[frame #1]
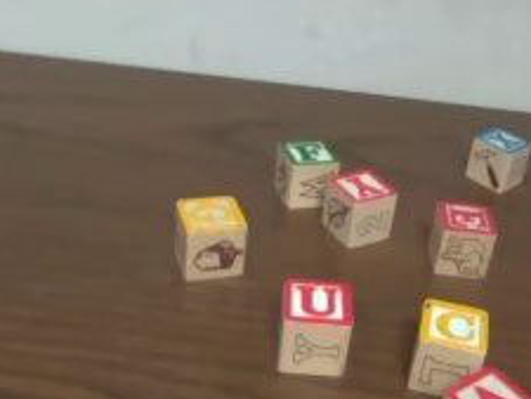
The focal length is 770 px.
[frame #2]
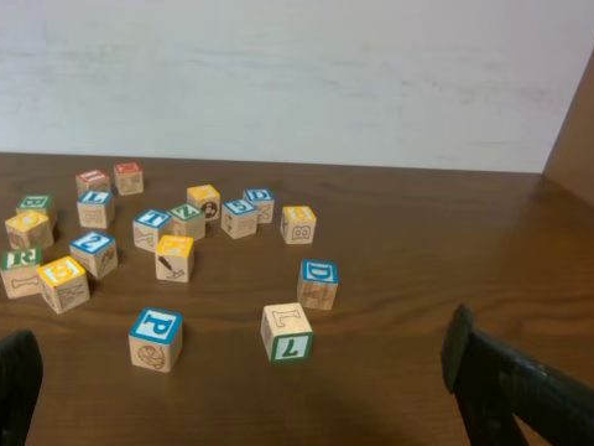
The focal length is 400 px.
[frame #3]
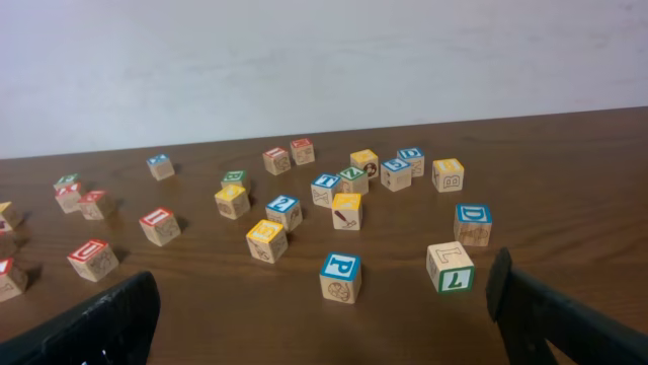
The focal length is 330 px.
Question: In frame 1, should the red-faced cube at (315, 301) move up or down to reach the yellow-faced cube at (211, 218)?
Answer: Up.

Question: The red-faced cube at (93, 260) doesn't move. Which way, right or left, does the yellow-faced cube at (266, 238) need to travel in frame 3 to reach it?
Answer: Left.

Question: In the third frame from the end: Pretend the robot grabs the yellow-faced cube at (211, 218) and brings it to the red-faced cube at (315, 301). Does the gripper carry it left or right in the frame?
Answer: Right.

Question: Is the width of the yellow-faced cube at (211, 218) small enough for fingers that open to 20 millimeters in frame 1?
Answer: No.

